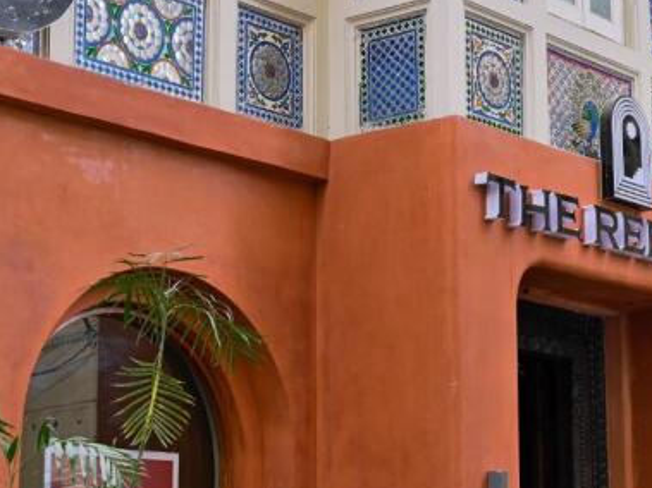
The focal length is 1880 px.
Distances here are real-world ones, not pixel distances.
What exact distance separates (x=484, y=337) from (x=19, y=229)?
2.35 meters

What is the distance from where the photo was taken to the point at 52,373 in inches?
342

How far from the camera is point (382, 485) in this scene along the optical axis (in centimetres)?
902

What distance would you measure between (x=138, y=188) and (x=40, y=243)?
70 cm

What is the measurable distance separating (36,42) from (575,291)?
3.63m

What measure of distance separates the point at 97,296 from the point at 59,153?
2.27 ft

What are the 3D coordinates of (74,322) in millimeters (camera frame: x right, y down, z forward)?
(-1165, 363, 8769)

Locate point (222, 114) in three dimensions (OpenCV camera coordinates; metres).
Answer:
(-0.50, -0.62, 9.07)

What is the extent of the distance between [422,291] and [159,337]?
1289 millimetres

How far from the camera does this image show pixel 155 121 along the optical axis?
28.7 feet

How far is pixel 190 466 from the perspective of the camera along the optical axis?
366 inches

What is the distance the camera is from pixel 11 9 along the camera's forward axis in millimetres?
8228

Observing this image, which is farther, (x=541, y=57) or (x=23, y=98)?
(x=541, y=57)

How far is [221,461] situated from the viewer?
9.44 m

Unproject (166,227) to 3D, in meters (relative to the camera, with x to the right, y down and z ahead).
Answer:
(-0.75, -0.08, 8.88)

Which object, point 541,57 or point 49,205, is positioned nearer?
point 49,205

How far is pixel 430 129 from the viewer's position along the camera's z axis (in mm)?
9177

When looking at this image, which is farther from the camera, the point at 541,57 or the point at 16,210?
the point at 541,57

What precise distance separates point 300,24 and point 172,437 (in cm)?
257

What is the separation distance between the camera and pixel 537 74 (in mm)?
10054

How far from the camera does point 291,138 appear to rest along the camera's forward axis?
30.9 feet
